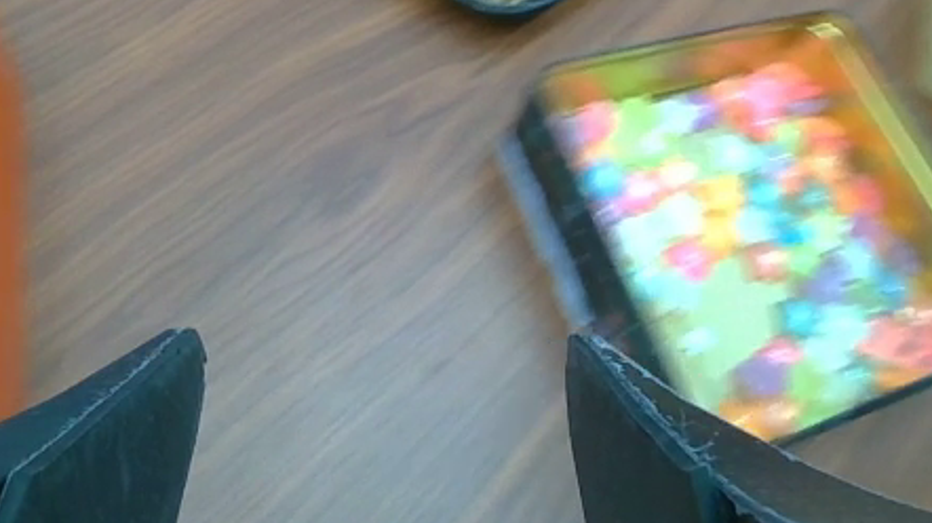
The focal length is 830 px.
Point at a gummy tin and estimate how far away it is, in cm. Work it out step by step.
Location: (741, 209)
Endpoints: (681, 39), (843, 417)
Span in pixels = sqrt((843 - 681)^2 + (417 - 39)^2) = 411 px
Physical span: about 17.7 cm
Distance = focal length * physical span / span in pixels = 830 * 17.7 / 411 = 35.7 cm
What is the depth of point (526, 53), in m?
0.412
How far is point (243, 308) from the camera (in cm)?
32.9
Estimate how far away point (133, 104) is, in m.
0.359
